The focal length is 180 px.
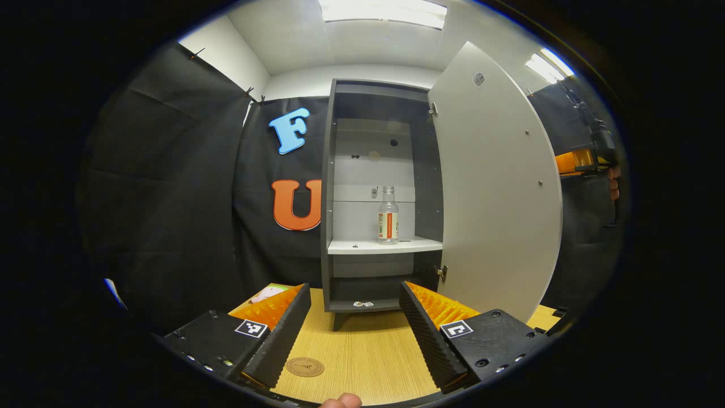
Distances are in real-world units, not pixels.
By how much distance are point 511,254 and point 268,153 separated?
1145mm

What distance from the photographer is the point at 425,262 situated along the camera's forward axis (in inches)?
23.68

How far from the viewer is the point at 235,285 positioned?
0.733 meters

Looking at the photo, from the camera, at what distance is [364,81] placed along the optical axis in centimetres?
50.0

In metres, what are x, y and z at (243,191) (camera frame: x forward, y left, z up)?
(0.832, 0.632, 0.081)

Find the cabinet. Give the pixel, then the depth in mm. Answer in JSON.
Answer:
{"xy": [328, 187], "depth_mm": 492}

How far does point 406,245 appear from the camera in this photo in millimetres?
493

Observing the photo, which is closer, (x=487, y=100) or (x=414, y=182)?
(x=487, y=100)

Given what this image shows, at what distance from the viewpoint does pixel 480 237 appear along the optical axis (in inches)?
13.29

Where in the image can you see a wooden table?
(362, 362)

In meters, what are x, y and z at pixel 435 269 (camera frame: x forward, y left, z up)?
(0.523, -0.242, -0.238)

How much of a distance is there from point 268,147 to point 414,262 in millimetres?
1026

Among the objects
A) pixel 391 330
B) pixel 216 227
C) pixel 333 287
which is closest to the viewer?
pixel 391 330

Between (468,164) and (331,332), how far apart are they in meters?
0.667

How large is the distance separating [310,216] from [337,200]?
23.0 centimetres

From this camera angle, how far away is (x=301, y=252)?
85.1 cm

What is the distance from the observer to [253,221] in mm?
838

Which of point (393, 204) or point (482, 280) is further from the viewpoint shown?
point (393, 204)

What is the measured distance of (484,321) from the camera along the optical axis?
0.200 ft
